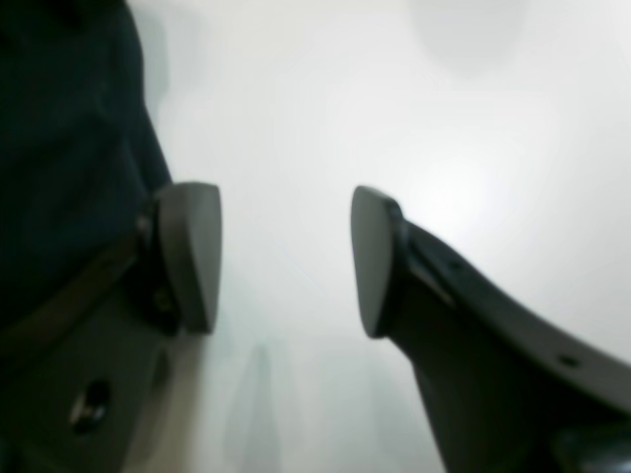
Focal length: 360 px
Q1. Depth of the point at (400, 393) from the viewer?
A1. Approximately 18.3cm

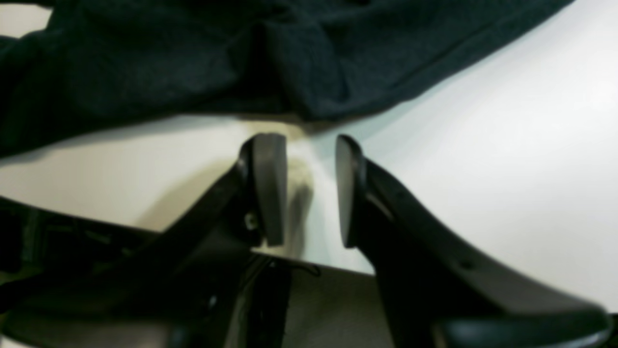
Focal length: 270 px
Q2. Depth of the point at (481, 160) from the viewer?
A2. Approximately 13.0cm

